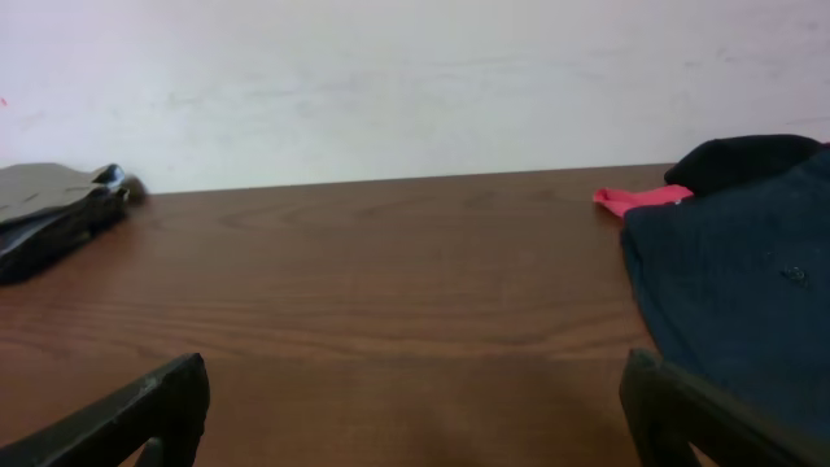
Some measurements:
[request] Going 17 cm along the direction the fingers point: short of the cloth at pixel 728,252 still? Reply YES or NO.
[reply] YES.
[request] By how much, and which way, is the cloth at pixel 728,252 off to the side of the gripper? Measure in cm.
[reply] 26.6 cm to the right.
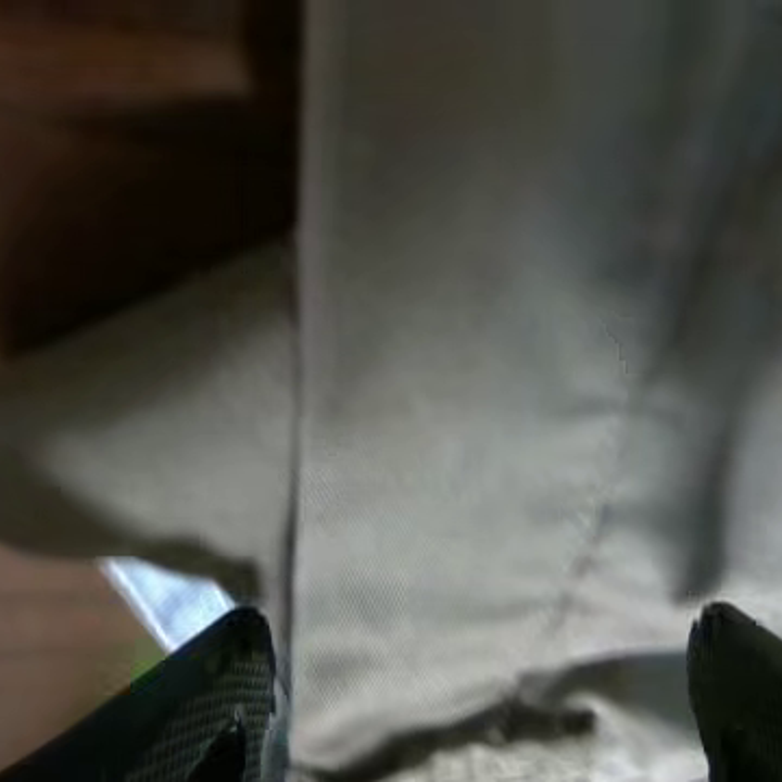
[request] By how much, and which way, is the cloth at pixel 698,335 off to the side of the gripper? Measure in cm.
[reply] 2.7 cm to the right.
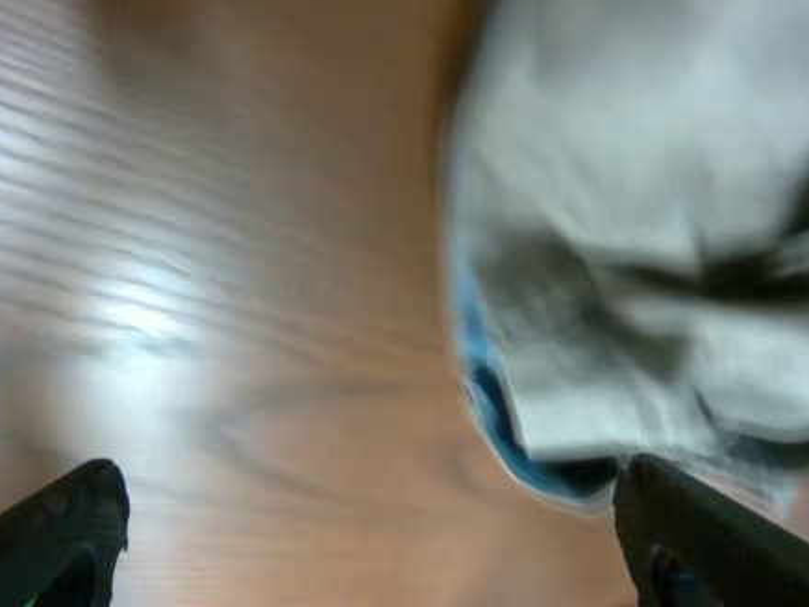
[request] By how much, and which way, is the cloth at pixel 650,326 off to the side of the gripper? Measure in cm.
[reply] 9.3 cm to the right.
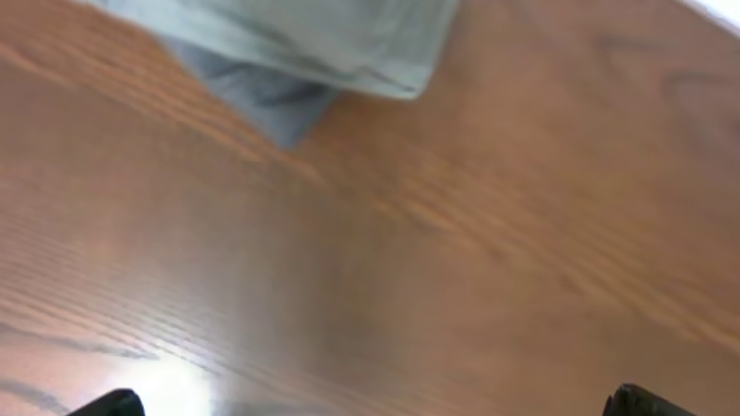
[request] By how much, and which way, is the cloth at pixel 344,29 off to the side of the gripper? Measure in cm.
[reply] 2.4 cm to the left.
